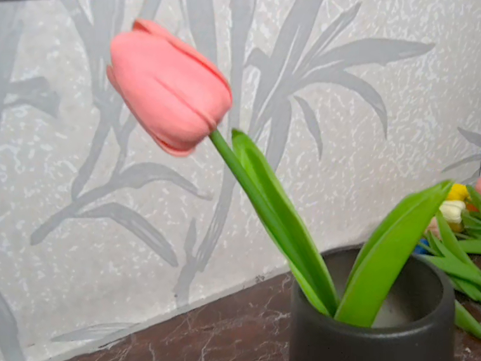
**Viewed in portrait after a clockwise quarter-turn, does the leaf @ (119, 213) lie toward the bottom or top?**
top

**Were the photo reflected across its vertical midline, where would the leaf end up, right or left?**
right

